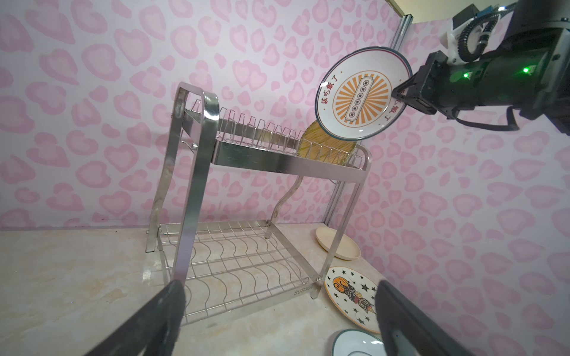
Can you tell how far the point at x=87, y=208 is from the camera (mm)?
544 mm
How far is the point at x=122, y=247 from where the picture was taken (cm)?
51.0 cm
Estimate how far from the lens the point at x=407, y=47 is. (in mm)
850 mm
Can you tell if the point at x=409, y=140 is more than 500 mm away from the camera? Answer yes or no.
yes
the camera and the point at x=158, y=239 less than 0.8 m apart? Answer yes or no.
yes
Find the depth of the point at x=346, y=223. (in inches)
19.9 in
